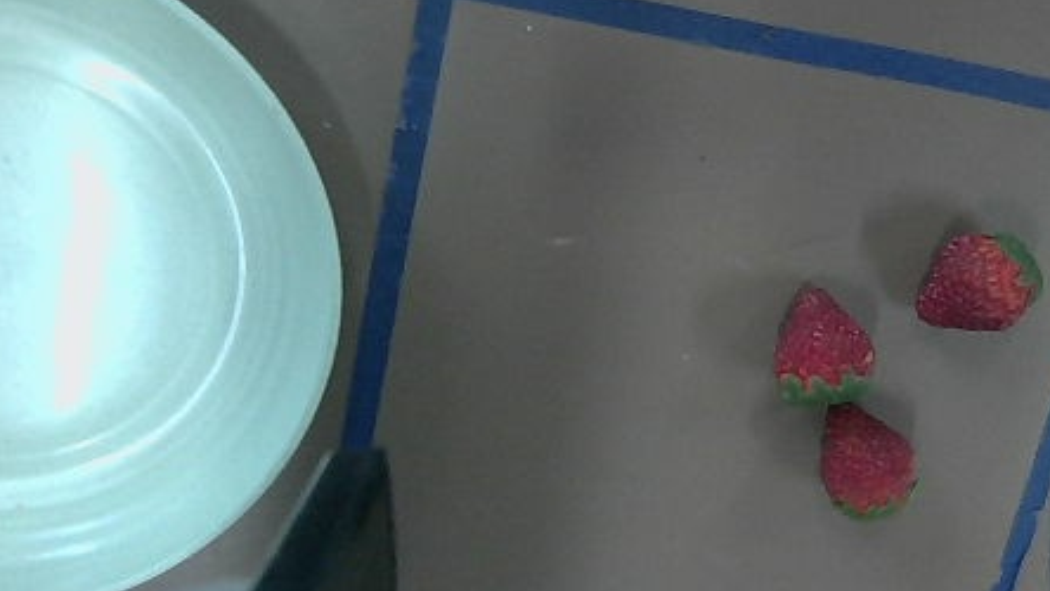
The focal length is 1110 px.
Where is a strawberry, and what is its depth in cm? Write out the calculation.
Pixel: (982, 284)
Edge pixels: (925, 282), (1041, 282)
Size in the image = 1041 − 925 = 116 px
Real size ≈ 3.5 cm
Distance = focal length × real size ÷ size in the image = 1110 × 3.5 ÷ 116 = 33.5 cm
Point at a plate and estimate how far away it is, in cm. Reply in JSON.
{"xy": [105, 282], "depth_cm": 31.5}
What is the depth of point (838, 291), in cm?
36.3
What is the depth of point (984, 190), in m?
0.363
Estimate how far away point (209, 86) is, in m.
0.299
